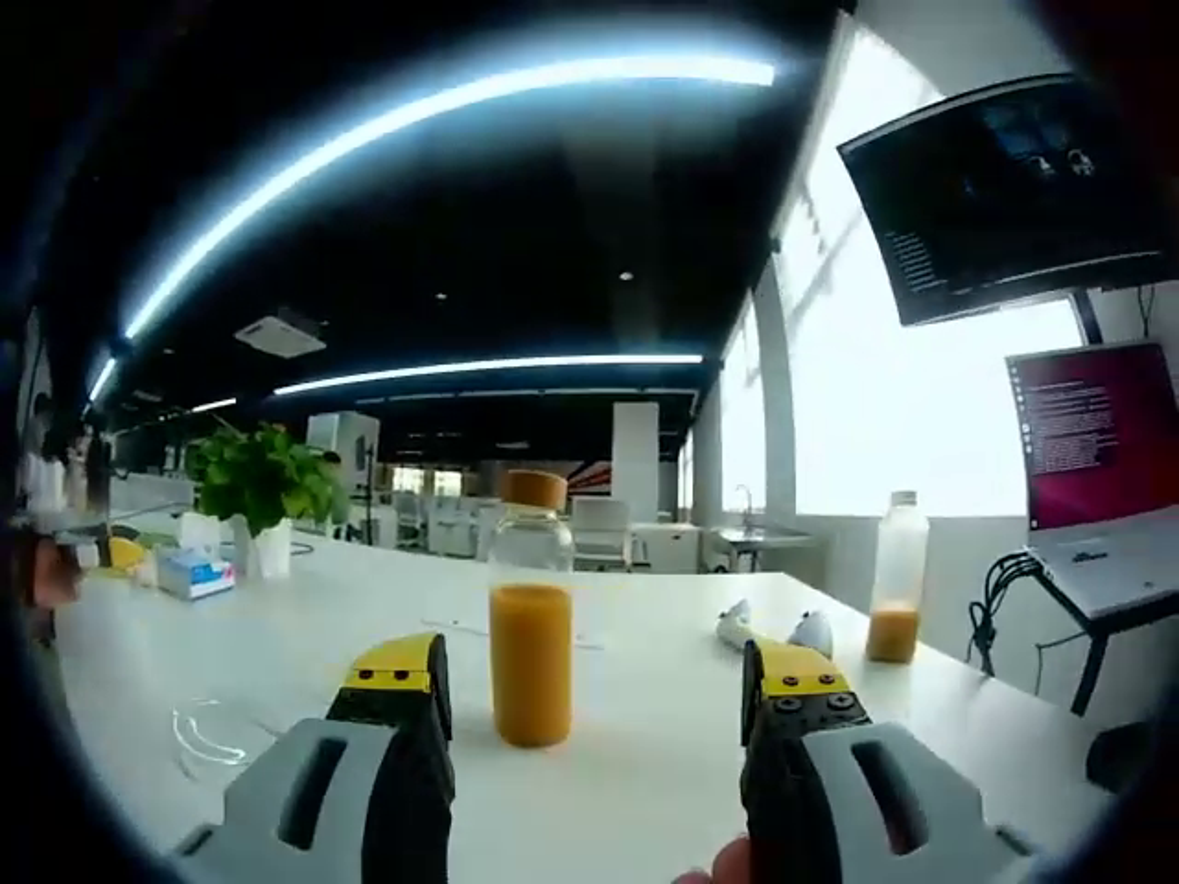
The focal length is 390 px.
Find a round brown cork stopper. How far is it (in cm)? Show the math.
Pixel: (525, 487)
Endpoints: (502, 484), (566, 493)
Size in pixels = √((566 - 502)² + (493 - 484)²) = 65 px
Actual size ≈ 4.8 cm
Depth = focal length · actual size / size in pixels = 390 · 4.8 / 65 = 28.8 cm
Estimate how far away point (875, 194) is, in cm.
38.4
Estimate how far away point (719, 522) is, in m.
4.177
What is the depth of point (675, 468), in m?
5.694
